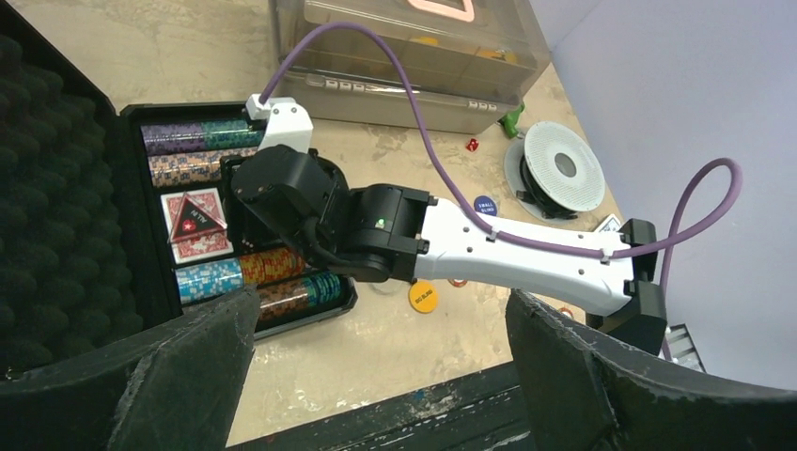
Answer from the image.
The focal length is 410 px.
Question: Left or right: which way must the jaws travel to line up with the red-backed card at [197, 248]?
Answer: The answer is left.

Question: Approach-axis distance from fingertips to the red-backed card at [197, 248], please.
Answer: About 22.3 centimetres, forward only.

